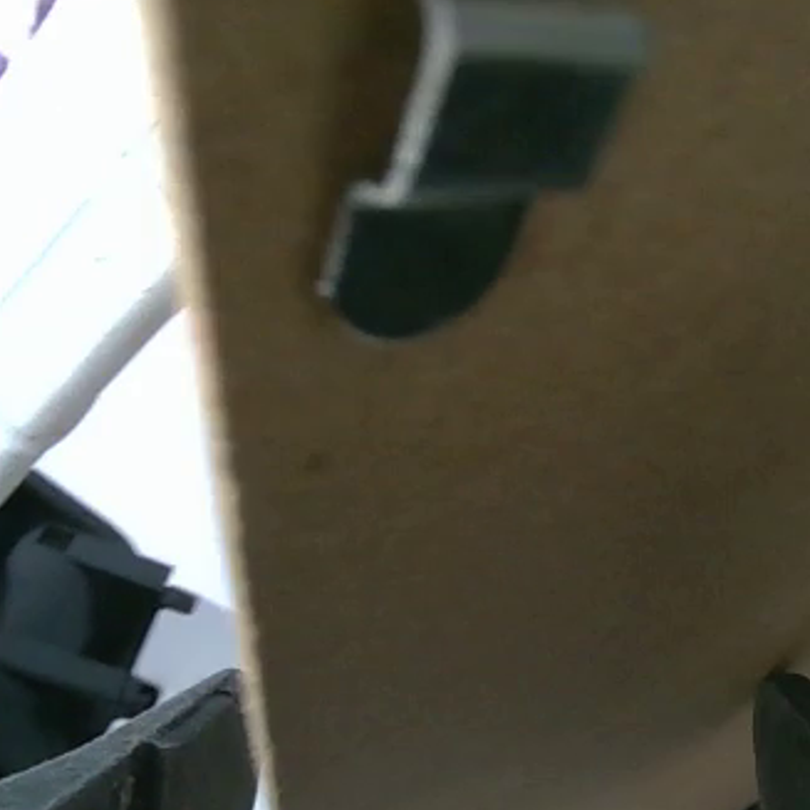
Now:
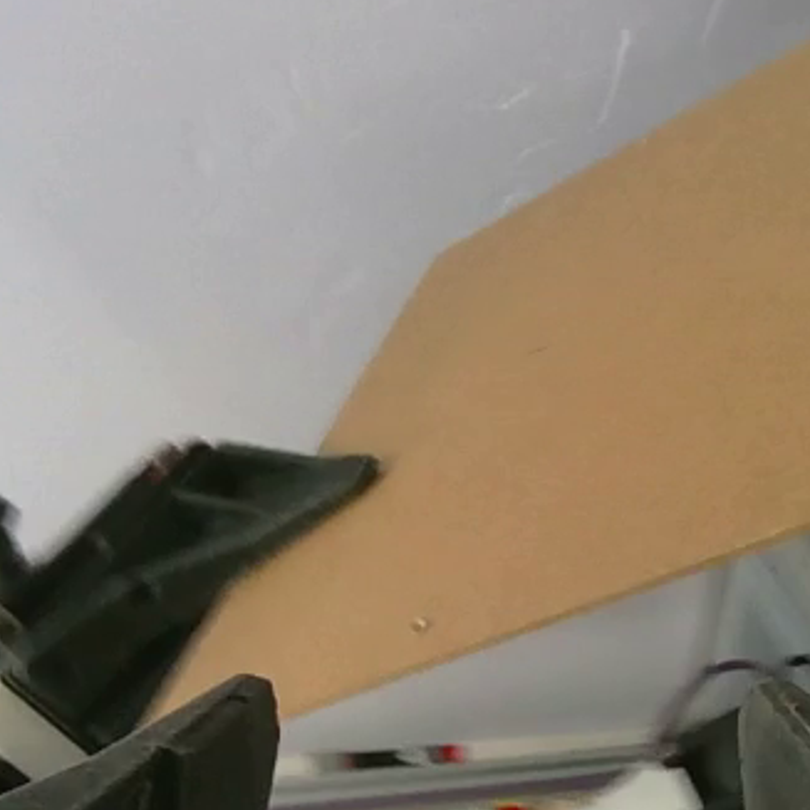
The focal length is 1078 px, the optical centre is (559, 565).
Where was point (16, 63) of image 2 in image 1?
out of view
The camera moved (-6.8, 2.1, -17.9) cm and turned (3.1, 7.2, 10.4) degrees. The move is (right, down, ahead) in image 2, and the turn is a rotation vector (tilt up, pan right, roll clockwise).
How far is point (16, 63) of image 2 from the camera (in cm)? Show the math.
Same point in image 1: out of view, so can't triangulate
Depth ≈ 59.3 cm
